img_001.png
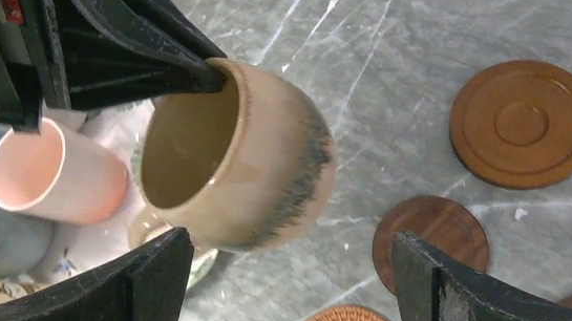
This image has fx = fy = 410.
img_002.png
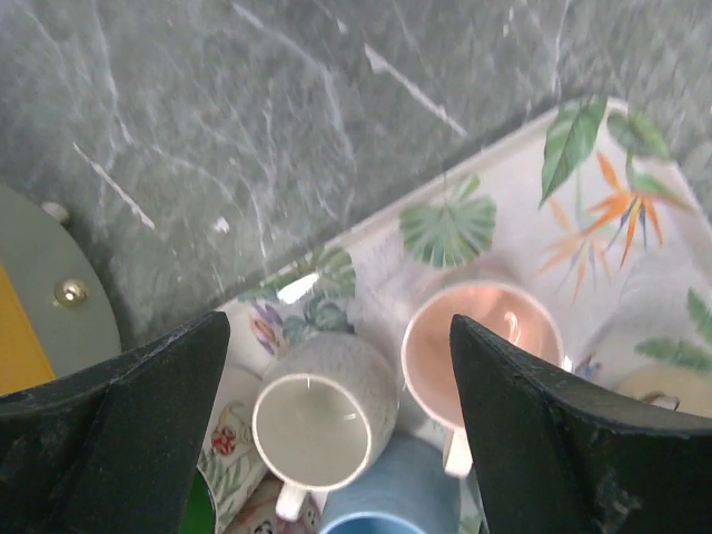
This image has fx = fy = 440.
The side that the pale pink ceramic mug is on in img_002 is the right.
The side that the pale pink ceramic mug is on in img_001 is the left.
